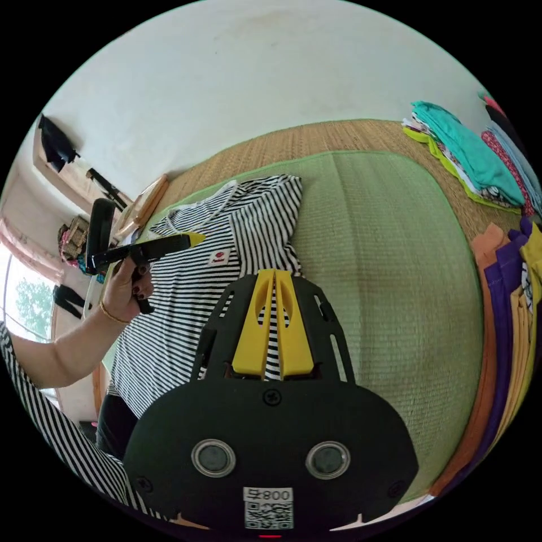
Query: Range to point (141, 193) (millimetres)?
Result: Looks like 746mm.
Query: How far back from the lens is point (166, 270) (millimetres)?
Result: Roughly 382mm from the viewpoint.
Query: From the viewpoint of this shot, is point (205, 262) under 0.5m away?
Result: yes
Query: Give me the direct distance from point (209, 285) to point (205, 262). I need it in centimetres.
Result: Estimated: 6.0cm.
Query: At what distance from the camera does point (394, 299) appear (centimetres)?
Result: The depth is 17.0cm.
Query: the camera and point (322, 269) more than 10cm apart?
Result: yes
